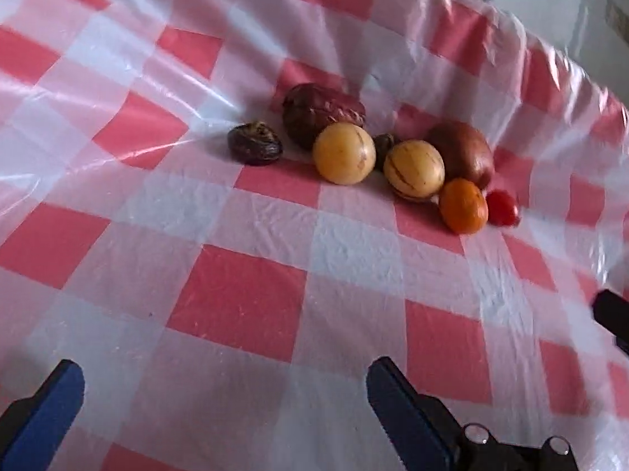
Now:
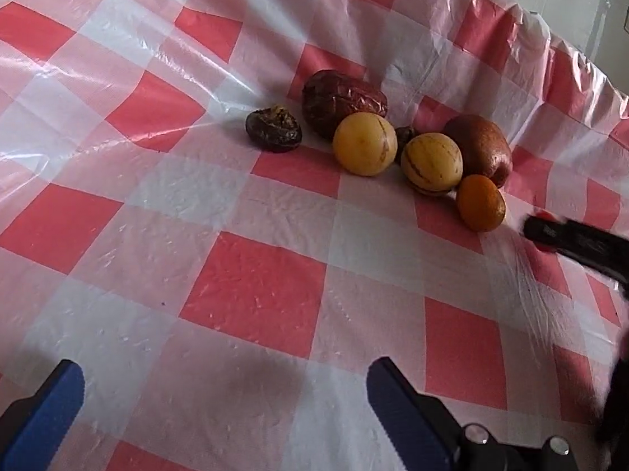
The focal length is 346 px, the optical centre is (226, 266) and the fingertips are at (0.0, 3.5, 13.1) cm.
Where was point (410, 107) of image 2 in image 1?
[389, 115]
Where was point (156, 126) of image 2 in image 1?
[141, 144]
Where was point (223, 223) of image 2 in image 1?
[207, 236]
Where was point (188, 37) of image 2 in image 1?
[170, 55]
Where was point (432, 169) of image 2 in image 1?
[416, 177]
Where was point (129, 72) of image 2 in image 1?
[114, 93]
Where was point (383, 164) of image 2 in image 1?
[362, 173]
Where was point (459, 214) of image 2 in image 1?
[442, 218]
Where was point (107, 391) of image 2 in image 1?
[100, 397]
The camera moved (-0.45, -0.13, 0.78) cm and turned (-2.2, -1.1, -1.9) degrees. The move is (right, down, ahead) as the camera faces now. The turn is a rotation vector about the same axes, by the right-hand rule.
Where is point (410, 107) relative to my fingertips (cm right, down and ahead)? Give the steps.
Match in image 1: (389, 115)
Lens distortion: too large to triangulate
Depth by eye ~ 24.4 cm
Right of the camera ~ 15.9 cm
Down from the camera ~ -13.7 cm
From the fingertips = (right, down, depth) - fingertips = (15.9, -13.7, 24.4) - (0.0, 3.5, 13.1) = (15.9, -17.2, 11.3) cm
Between the fingers? no
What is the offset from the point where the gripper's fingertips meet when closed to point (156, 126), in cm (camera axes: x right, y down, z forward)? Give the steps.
Match in image 1: (141, 144)
Lens distortion: small
With the camera's turn undone = (141, 144) rotated by (2.2, 1.1, 1.9) degrees = (151, 127)
Parallax in x = 151 - 156 = -5 px, too small to triangulate
Depth by eye ~ 22.2 cm
Right of the camera ~ -4.8 cm
Down from the camera ~ -9.7 cm
From the fingertips = (right, down, depth) - fingertips = (-4.8, -9.7, 22.2) - (0.0, 3.5, 13.1) = (-4.8, -13.2, 9.1) cm
Between the fingers? no
